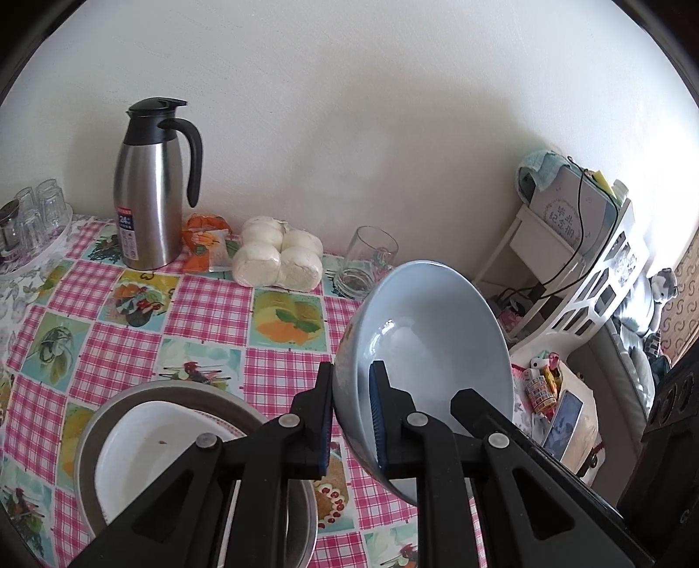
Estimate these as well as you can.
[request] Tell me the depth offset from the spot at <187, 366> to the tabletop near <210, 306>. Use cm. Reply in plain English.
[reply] Close to 7.6 cm.
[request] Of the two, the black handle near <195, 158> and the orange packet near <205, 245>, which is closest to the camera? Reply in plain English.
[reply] The black handle is in front.
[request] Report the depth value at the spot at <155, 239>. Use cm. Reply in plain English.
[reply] About 33.7 cm.
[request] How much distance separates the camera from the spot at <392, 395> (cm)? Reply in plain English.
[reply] Looks like 9.2 cm.
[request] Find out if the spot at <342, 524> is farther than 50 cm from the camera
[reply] no
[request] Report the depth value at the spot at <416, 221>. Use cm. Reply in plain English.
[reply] I'd say 58.8 cm.
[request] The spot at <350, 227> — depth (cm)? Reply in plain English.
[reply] Its depth is about 57.4 cm.
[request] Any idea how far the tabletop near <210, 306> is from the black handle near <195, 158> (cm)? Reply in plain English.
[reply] Looks like 21.5 cm.
